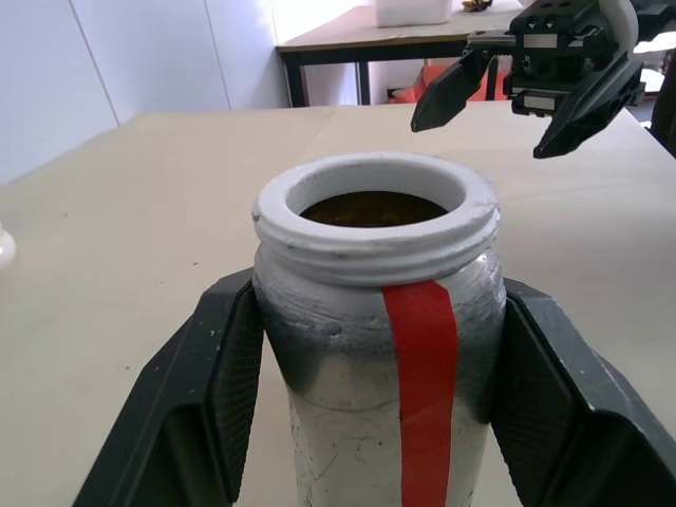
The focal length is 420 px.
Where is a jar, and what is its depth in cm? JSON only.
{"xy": [378, 287], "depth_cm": 6.4}
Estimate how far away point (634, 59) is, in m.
0.20
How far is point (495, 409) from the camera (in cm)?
8.1
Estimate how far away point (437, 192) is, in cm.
8.4
